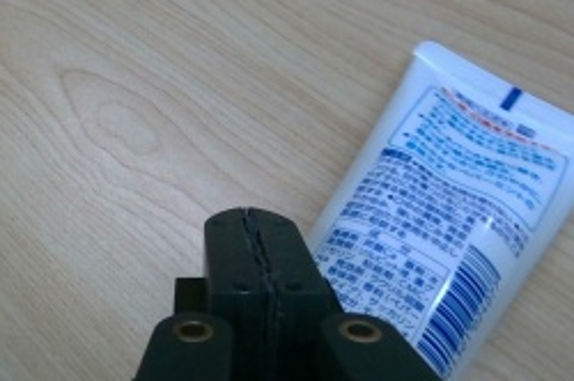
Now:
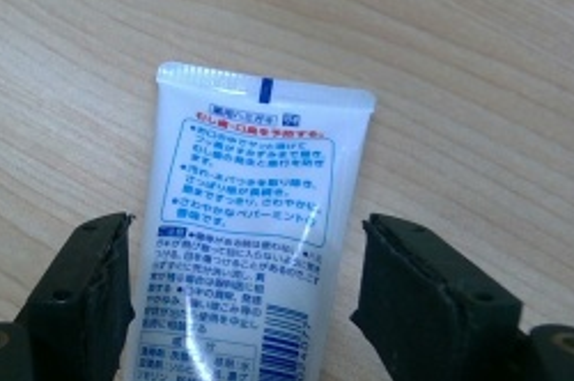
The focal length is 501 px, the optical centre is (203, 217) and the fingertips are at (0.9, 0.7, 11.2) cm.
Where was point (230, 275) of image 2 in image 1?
[442, 206]
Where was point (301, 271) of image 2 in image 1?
[508, 238]
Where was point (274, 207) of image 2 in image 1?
[497, 179]
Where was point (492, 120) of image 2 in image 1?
out of view
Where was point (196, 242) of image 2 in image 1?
[417, 170]
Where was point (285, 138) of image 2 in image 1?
[517, 141]
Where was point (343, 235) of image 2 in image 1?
[554, 233]
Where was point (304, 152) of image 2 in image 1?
[535, 155]
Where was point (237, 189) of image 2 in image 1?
[463, 154]
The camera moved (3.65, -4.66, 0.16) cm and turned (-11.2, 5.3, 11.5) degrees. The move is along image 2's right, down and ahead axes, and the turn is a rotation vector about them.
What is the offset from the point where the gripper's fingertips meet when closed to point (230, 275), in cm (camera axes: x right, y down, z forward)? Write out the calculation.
In image 1: (442, 206)
Lens distortion: small
Without the rotation = (442, 206) rotated by (11.2, -5.3, -11.5) degrees = (378, 66)
Disparity in y = 66 − 275 = -209 px
Pixels from centre = 66 − 217 = -151 px
Depth = (focal length × move down − pixels from centre × move ahead) / disparity = (501 × (-4.66) − (-151) × 0.16) / (-209) = (-2334.66 − (-24.16)) / (-209) = -2310.5 / (-209) = 11.1 cm
Right of the camera = (x − centre x) × depth / focal length = (230 − 203) × 11.1 / 501 = 0.6 cm
Down from the camera = (y − centre y) × depth / focal length = (275 − 217) × 11.1 / 501 = 1.3 cm
From the fingertips = (right, down, depth) − fingertips = (0.6, 1.3, 11.1) − (0.9, 0.7, 11.2) = (-0.3, 0.6, -0.1) cm
Between the fingers? yes
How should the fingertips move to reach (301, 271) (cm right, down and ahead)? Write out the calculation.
In image 1: (508, 238)
Lens distortion: small
Without the rotation = (508, 238) rotated by (11.2, -5.3, -11.5) degrees = (442, 86)
Disparity in y = 86 − 271 = -185 px
Pixels from centre = 86 − 217 = -131 px
Depth = (focal length × move down − pixels from centre × move ahead) / disparity = (501 × (-4.66) − (-131) × 0.16) / (-185) = (-2334.66 − (-20.96)) / (-185) = -2313.7 / (-185) = 12.5 cm
Right of the camera = (x − centre x) × depth / focal length = (301 − 203) × 12.5 / 501 = 2.4 cm
Down from the camera = (y − centre y) × depth / focal length = (271 − 217) × 12.5 / 501 = 1.3 cm
From the fingertips = (right, down, depth) − fingertips = (2.4, 1.3, 12.5) − (0.9, 0.7, 11.2) = (1.5, 0.6, 1.3) cm
Between the fingers? maybe
